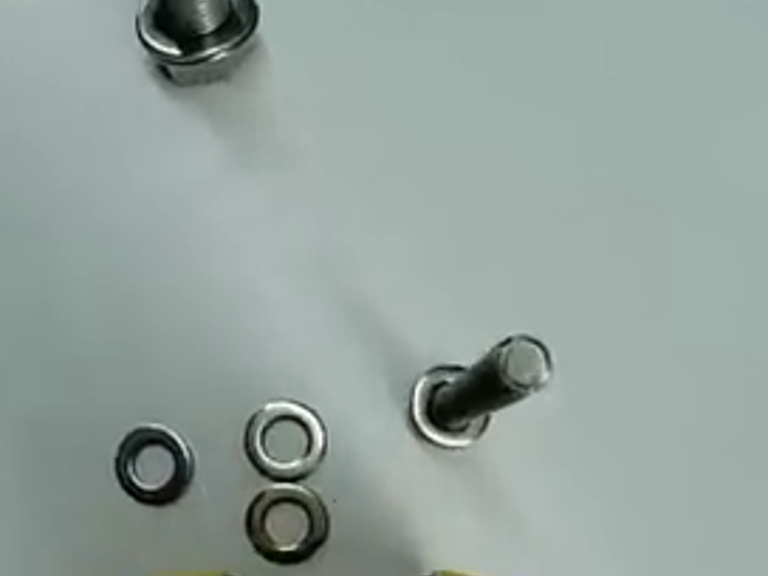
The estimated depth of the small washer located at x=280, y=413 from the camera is 14 centimetres.
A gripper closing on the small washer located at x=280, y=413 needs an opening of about 2 centimetres.
